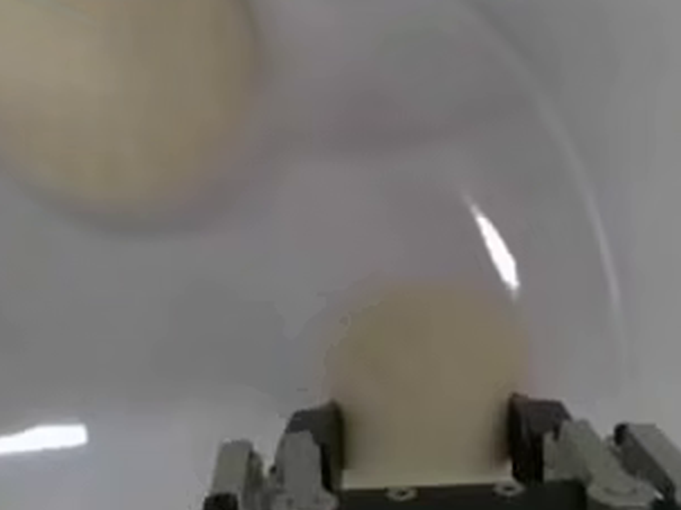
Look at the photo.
> farther from camera: pixel 37,450 or pixel 461,281? Return JSON.
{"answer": "pixel 461,281"}
> Does the gap between the lens and pixel 401,165 exceed 0.1 m? Return JSON.
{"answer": true}
> Camera-to-pixel 349,308 range? Give it in metres. Round it. Return JSON.
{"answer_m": 0.25}
